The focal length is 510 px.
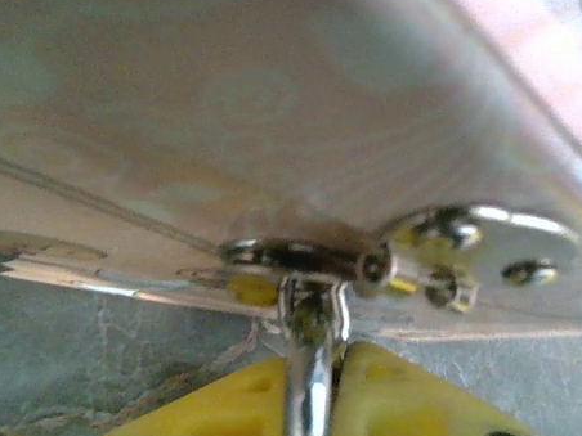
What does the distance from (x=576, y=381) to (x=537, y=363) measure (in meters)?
0.058

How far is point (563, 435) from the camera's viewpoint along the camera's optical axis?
0.249 metres

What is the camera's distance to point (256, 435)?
73mm

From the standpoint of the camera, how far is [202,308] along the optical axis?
11.0cm

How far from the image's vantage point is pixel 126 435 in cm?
6.7

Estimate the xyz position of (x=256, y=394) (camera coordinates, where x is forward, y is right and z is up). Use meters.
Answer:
(0.076, -0.005, -0.026)

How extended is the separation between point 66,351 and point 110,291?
0.041 feet

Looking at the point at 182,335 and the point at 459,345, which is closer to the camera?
the point at 182,335

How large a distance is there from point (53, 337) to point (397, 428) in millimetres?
58

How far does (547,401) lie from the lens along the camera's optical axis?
242mm

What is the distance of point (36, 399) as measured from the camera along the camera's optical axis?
3.36 inches

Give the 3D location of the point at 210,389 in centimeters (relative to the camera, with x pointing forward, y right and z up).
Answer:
(7.8, -1.2, -2.6)

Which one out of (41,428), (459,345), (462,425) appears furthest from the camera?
(459,345)

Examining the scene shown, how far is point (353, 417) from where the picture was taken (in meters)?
0.068

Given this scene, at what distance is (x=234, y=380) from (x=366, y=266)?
2.7 cm

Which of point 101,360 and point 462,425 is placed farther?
point 101,360

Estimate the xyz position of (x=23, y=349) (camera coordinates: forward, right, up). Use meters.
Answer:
(0.085, -0.043, -0.021)

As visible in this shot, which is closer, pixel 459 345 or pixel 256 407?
pixel 256 407

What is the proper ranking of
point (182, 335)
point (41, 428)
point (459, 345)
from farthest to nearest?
point (459, 345) → point (182, 335) → point (41, 428)

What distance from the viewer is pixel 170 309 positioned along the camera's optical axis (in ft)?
0.346

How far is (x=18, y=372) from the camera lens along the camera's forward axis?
0.276ft
